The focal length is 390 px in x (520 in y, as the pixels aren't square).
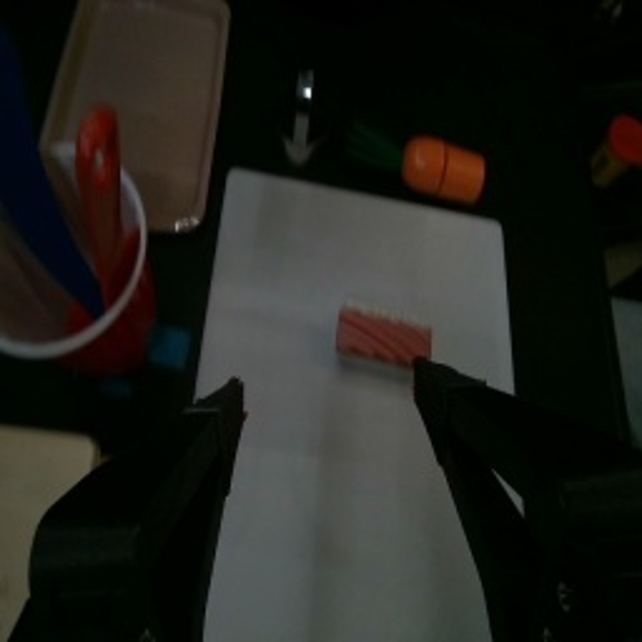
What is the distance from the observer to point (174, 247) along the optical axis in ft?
1.08

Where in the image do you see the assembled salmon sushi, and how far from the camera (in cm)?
(379, 337), 29.8 cm

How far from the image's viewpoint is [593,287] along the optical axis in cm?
37.5

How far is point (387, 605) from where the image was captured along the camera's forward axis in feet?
0.95

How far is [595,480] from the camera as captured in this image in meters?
0.07

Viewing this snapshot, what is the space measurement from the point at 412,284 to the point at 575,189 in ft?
0.66

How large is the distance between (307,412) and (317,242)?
0.369 feet

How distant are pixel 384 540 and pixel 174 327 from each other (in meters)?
0.21

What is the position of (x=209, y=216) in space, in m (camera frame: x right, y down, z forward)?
(-0.097, -0.069, 0.339)

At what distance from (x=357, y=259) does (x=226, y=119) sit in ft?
0.51

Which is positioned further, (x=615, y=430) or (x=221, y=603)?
(x=615, y=430)

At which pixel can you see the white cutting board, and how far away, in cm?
(302, 527), 29.4 cm

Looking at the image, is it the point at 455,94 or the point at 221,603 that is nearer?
the point at 221,603

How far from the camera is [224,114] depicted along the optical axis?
14.27 inches

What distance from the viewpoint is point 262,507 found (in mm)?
294

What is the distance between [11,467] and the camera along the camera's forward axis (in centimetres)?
25.0

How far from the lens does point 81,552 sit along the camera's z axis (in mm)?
69

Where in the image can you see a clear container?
[151, 101]

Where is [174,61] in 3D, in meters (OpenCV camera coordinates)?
(-0.139, -0.186, 0.367)

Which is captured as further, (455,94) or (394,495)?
(455,94)
